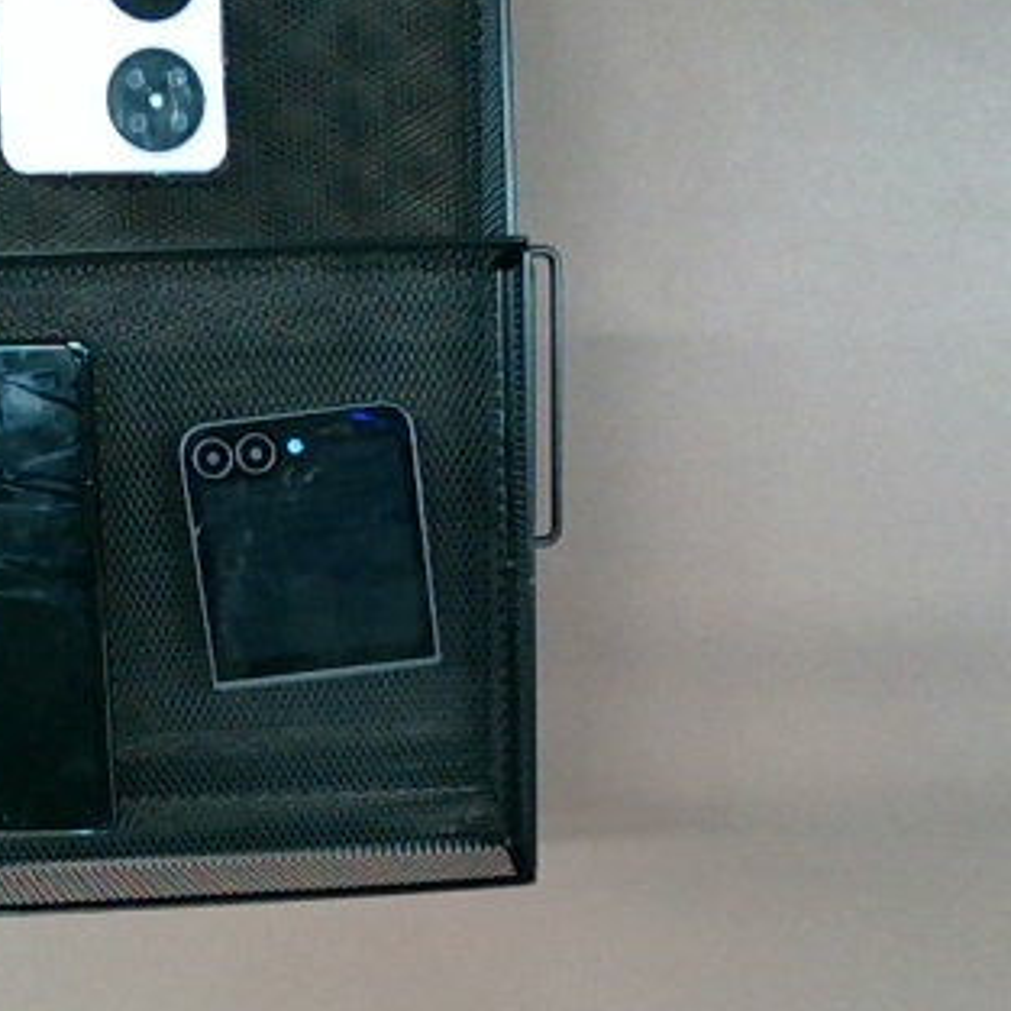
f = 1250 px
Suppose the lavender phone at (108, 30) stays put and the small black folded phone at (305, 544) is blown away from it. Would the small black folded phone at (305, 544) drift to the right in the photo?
Yes
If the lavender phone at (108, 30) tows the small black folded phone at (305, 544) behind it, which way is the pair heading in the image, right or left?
Left
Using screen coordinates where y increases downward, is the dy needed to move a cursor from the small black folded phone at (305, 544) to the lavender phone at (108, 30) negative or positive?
Negative
